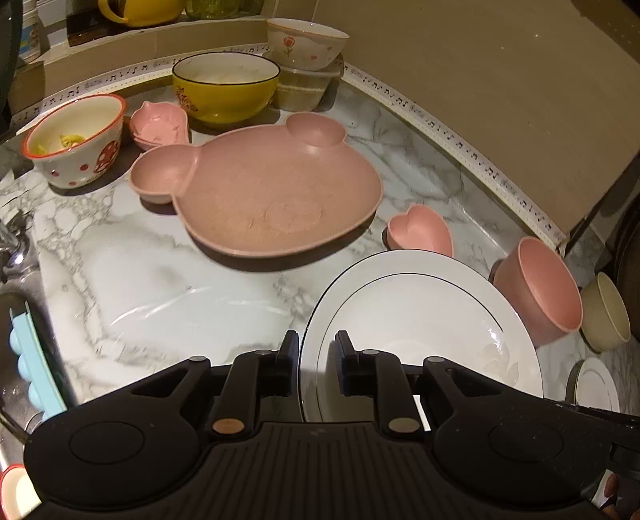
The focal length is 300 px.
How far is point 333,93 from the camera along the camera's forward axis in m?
0.410

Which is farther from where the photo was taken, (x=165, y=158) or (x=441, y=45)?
(x=441, y=45)

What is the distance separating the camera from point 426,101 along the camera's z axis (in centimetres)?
33.0

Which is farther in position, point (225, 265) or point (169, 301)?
point (225, 265)

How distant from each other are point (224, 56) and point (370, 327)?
0.387 metres

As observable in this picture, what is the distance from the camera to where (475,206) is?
1.102ft

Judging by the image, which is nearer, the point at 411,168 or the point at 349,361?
the point at 349,361

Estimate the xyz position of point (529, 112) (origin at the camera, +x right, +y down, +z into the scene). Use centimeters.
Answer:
(23.6, -17.1, 23.6)

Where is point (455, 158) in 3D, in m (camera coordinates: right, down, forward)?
(0.170, -0.133, 0.324)

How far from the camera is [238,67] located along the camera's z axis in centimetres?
33.5

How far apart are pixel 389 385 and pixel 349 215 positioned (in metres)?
0.206

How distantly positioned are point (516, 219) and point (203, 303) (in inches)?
13.50

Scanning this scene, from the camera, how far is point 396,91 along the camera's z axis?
1.162ft

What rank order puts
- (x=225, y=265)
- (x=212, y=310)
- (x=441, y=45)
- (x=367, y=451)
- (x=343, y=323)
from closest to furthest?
(x=367, y=451) < (x=343, y=323) < (x=212, y=310) < (x=225, y=265) < (x=441, y=45)

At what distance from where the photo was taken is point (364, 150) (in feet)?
1.226

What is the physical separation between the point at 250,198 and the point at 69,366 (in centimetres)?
21.5

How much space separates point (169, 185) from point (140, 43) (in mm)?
219

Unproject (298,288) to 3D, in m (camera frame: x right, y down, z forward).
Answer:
(-0.014, 0.017, 0.232)

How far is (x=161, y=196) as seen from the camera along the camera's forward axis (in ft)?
0.706

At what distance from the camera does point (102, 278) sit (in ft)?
0.636

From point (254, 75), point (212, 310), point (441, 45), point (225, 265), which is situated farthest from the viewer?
point (254, 75)

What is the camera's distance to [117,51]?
23.1 cm

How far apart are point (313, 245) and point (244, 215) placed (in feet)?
0.260
